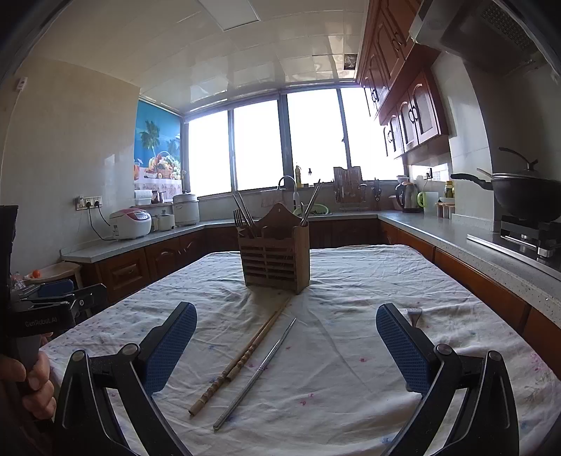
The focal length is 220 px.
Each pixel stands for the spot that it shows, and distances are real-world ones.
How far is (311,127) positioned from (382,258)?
205.4 centimetres

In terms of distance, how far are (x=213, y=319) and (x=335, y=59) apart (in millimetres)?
2248

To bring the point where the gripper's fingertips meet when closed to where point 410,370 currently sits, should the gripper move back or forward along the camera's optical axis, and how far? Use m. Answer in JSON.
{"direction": "back", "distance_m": 0.064}

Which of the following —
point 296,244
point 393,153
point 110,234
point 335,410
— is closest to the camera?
point 335,410

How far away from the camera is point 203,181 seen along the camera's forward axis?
2555 mm

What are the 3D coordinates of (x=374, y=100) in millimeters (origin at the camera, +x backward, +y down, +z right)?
(-1523, -1262, 802)

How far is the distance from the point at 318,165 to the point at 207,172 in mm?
1384

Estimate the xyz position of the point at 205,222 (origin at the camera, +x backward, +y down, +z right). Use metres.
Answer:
(-1.991, -0.174, -0.771)

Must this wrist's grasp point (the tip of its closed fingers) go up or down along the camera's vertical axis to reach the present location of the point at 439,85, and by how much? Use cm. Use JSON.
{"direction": "up", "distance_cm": 86.2}

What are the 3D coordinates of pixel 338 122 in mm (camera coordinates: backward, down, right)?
(-2106, -1316, 600)

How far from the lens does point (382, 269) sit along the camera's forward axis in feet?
1.69

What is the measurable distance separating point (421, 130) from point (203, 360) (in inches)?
58.80

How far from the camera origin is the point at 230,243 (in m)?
1.78

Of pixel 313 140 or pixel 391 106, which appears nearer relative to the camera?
pixel 391 106

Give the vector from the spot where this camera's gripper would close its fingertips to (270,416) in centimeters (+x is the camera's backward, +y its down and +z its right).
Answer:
(-2.4, 12.8, -1.5)

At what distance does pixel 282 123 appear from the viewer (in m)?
2.22

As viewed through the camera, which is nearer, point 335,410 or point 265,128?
point 335,410

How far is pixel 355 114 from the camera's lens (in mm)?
2042

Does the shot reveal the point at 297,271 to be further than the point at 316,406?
Yes

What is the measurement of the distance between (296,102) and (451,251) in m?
2.37

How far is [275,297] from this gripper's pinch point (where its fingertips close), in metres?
0.31

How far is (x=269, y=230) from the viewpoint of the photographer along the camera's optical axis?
1.513 ft

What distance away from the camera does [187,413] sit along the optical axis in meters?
0.15

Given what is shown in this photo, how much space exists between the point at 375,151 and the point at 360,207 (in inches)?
29.67

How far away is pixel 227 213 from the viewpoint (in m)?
2.37

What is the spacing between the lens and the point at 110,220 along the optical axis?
1.20 metres

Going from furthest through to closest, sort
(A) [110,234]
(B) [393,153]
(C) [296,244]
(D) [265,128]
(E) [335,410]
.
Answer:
(D) [265,128], (B) [393,153], (A) [110,234], (C) [296,244], (E) [335,410]
